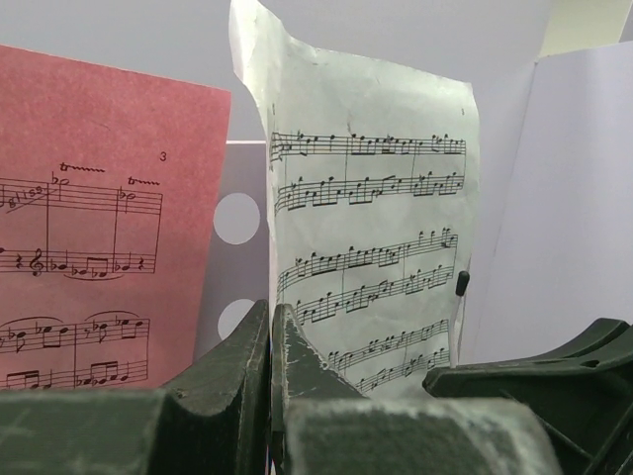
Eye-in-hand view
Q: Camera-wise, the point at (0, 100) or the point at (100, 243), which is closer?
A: The point at (0, 100)
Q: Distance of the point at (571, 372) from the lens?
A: 22.3 cm
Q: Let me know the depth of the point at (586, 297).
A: 74.4 cm
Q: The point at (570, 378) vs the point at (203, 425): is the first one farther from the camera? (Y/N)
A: Y
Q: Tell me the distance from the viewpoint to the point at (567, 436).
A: 22.3 cm
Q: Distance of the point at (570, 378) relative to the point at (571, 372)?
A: 0.3 cm
